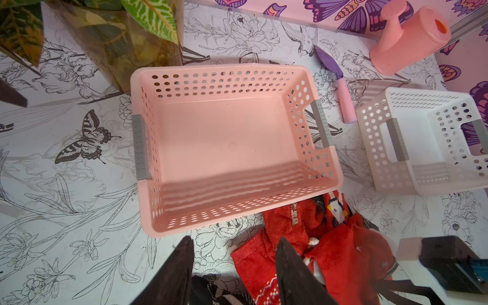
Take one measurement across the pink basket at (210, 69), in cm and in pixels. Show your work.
Real size ~ 29.1 cm
Opposite edges: (134, 154), (328, 134)
Size in the image = sqrt((328 - 134)**2 + (154 - 134)**2) = 195 px
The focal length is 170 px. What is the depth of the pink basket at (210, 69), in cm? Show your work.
Depth = focal length * real size / size in the image = 170 * 29.1 / 195 = 25.4 cm
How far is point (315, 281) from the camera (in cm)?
6.3
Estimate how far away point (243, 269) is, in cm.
25.8
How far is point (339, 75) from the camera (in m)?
0.408
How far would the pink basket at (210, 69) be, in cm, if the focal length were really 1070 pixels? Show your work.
Depth = focal length * real size / size in the image = 1070 * 29.1 / 195 = 159.7 cm
